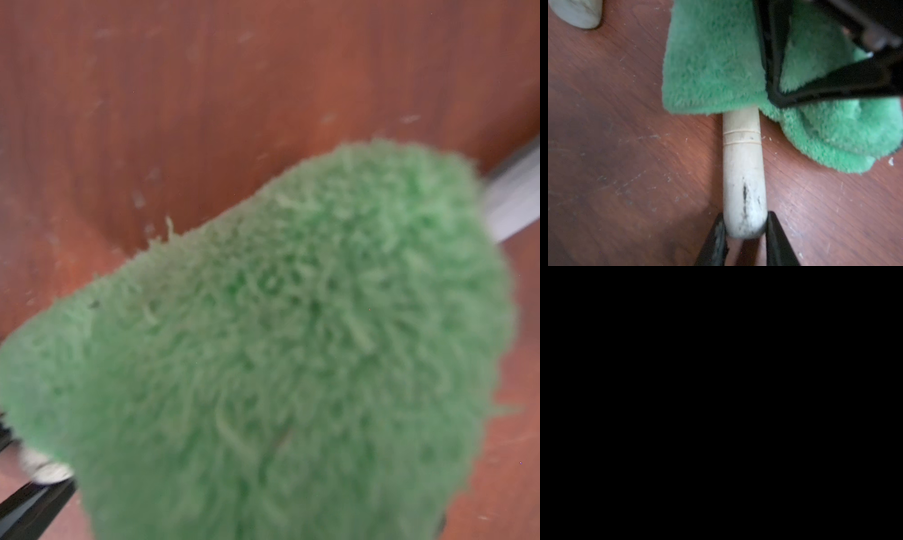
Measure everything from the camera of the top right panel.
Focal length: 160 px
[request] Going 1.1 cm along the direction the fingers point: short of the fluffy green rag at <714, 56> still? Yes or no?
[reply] yes
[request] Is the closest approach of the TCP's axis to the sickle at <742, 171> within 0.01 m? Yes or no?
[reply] no
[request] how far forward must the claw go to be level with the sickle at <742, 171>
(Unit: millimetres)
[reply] 5 mm
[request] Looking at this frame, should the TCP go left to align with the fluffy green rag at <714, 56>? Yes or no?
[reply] yes
